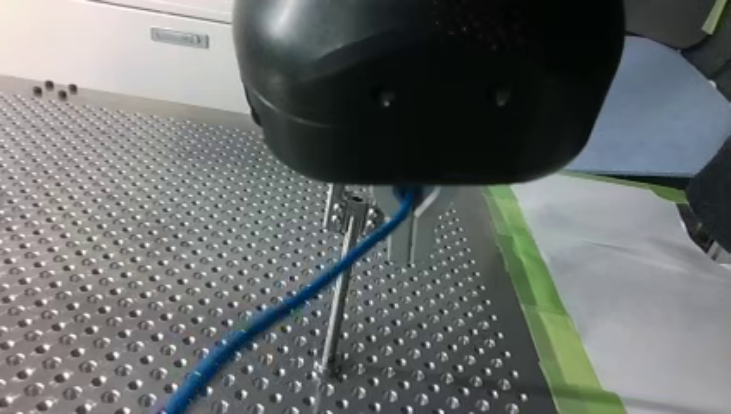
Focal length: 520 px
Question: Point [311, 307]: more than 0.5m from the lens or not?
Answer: Nope

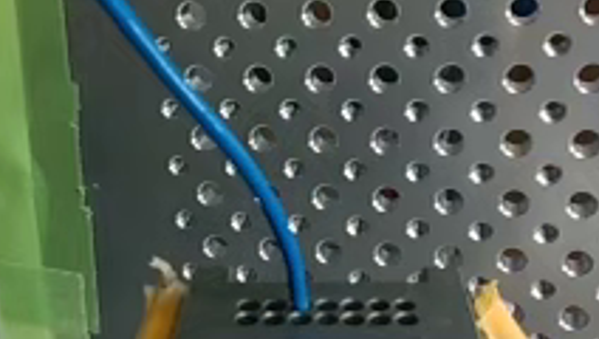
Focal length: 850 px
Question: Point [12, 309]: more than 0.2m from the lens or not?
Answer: Yep

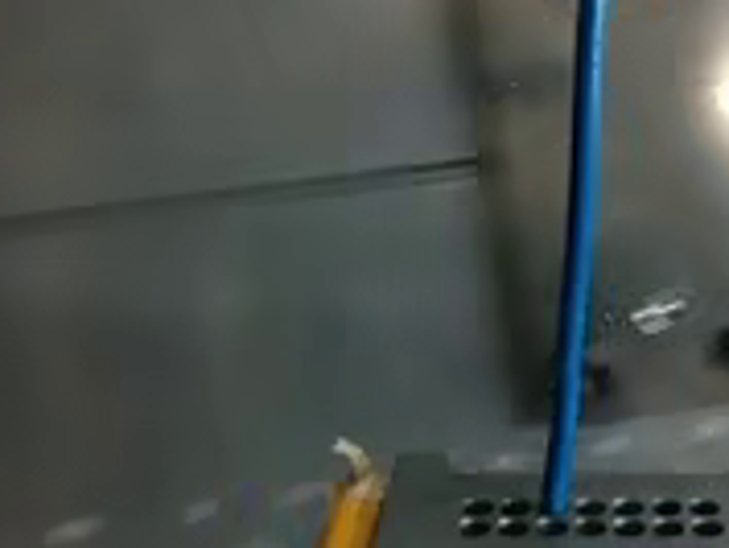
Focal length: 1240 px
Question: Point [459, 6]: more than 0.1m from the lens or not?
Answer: Yep

